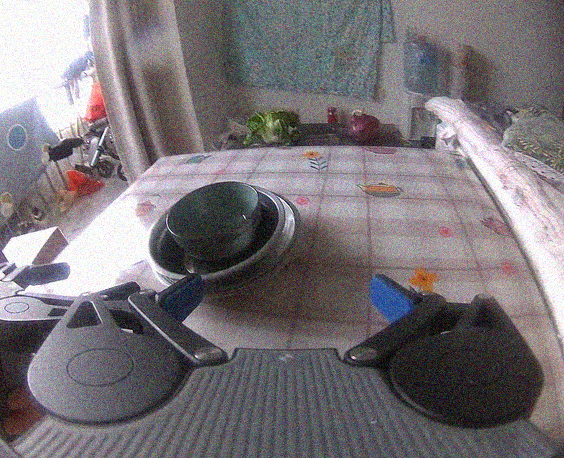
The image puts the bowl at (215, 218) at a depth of 34.1 cm.
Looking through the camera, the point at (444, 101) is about 66.2 cm away.
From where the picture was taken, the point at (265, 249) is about 25.2 cm away.
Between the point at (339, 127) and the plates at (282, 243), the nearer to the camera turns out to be the plates at (282, 243).
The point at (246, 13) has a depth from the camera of 164.5 cm.
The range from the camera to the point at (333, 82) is 188.6 cm.
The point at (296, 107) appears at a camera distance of 208.9 cm.
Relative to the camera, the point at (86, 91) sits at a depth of 187.7 cm.
